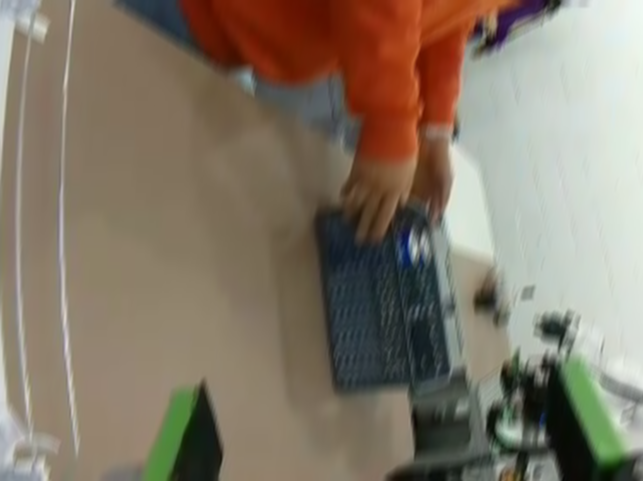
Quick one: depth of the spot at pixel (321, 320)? Approx. 0.904 metres
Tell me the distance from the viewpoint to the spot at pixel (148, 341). Approx. 0.560 metres
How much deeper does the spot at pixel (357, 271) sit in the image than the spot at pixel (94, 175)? Approx. 0.379 metres
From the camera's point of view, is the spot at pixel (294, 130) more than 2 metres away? No
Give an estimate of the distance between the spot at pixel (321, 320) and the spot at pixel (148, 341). Approx. 0.380 metres
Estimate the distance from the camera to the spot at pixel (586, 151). Approx. 4.388 metres
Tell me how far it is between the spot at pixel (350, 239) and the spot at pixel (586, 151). Approx. 4.042 metres
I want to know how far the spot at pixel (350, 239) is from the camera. Approx. 0.917 metres
